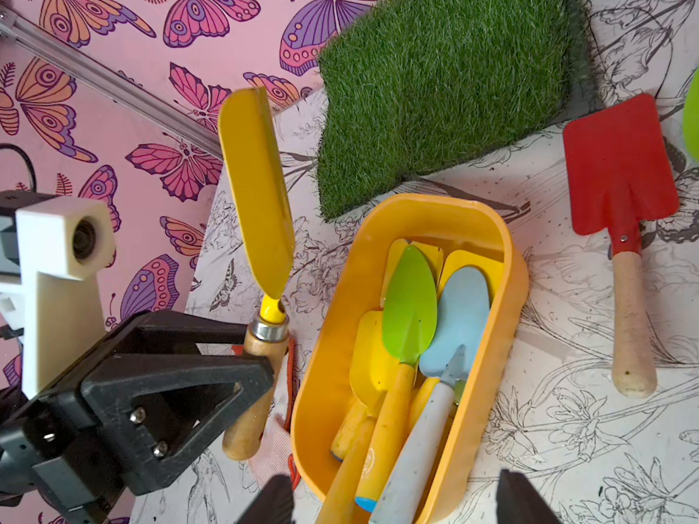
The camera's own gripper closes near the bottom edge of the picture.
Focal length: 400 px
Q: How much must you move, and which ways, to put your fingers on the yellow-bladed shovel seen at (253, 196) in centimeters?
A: left: 6.4 centimetres, then up: 3.7 centimetres, then forward: 10.9 centimetres
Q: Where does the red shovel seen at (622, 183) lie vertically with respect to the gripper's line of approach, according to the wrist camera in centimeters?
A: up: 1.2 centimetres
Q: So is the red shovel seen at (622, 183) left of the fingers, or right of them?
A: right
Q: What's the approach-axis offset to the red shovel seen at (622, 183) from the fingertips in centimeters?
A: 22.4 centimetres
